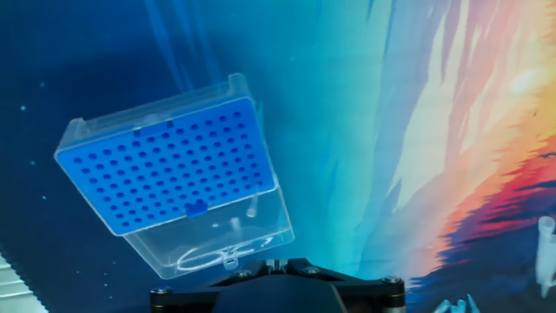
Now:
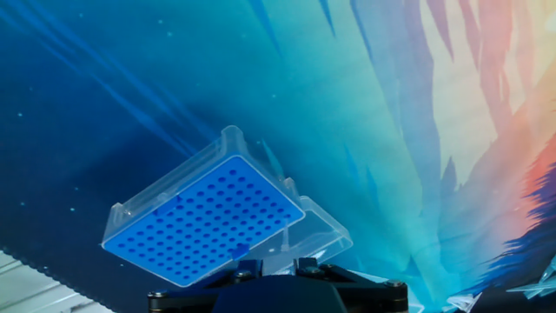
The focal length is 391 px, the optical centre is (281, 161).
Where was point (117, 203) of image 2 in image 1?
[80, 118]
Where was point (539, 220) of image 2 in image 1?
[442, 263]
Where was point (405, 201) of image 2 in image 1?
[351, 210]
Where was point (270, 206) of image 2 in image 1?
[250, 166]
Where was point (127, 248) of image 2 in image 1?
[82, 166]
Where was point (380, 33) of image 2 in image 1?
[400, 36]
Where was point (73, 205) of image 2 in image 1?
[27, 103]
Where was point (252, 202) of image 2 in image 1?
[236, 155]
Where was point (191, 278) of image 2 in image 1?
[130, 227]
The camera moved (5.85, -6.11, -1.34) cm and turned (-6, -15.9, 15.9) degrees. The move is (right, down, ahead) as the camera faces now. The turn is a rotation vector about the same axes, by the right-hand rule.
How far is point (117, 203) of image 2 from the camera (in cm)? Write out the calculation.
Match in image 1: (80, 118)
Lens distortion: small
With the camera's turn undone = (80, 118) rotated by (6, 15.9, -15.9) degrees = (192, 120)
Shift in y = 120 - 203 = -83 px
Pixels from centre = 120 - 161 = -41 px
Depth = (focal length * move down - pixels from centre * move ahead) / shift = (391 * (-6.11) - (-41) * (-1.34)) / (-83) = (-2389.01 - 54.94) / (-83) = -2443.95 / (-83) = 29.4 cm
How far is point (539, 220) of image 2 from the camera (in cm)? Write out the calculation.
Match in image 1: (442, 263)
Lens distortion: small
With the camera's turn undone = (442, 263) rotated by (6, 15.9, -15.9) degrees = (605, 163)
Shift in x = 605 - 539 = 66 px
Pixels from centre = 605 - 281 = 324 px
Depth = (focal length * move right - pixels from centre * move ahead) / shift = (391 * 5.85 - 324 * (-1.34)) / 66 = (2287.35 - (-434.16)) / 66 = 2721.51 / 66 = 41.2 cm
